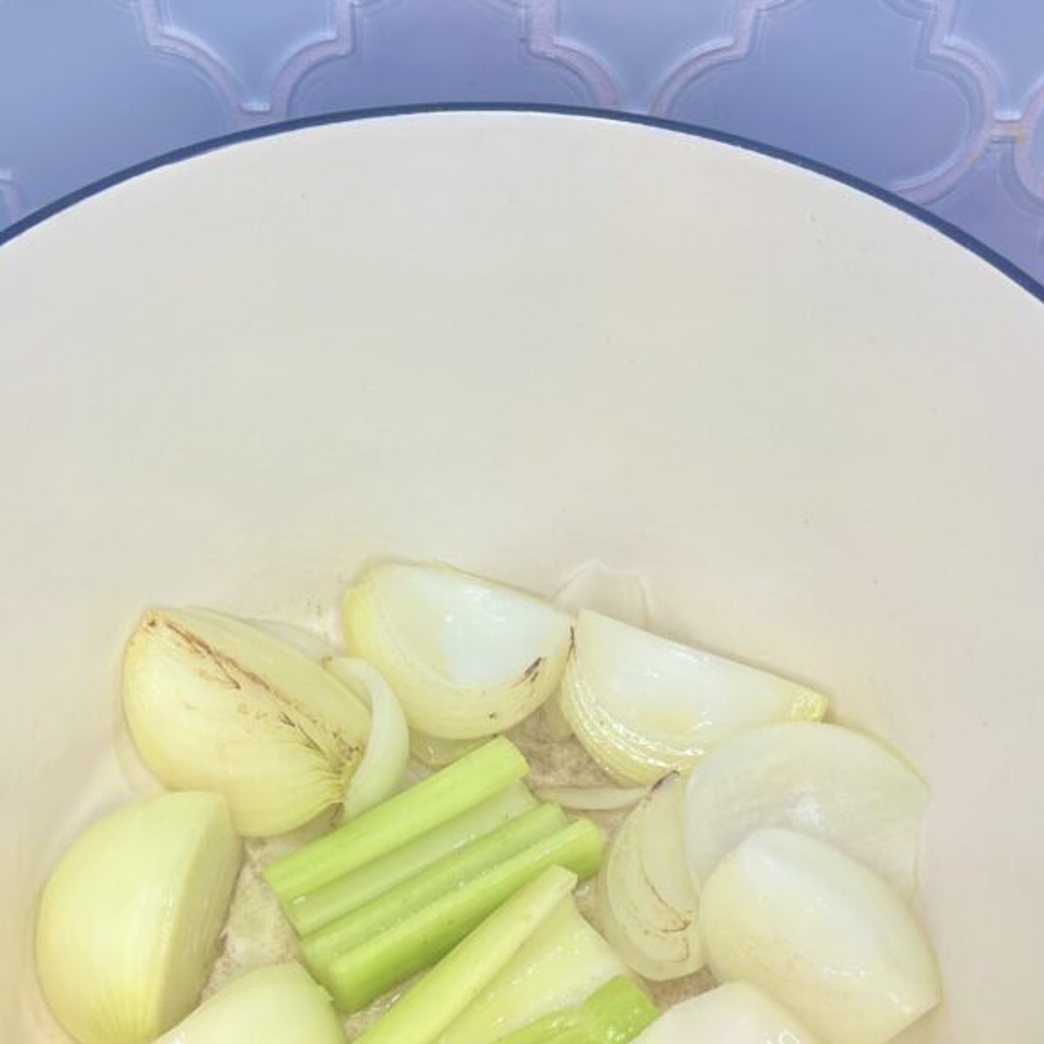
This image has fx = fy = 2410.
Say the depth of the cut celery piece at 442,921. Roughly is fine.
59 centimeters
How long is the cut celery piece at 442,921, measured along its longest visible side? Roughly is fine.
8 centimeters
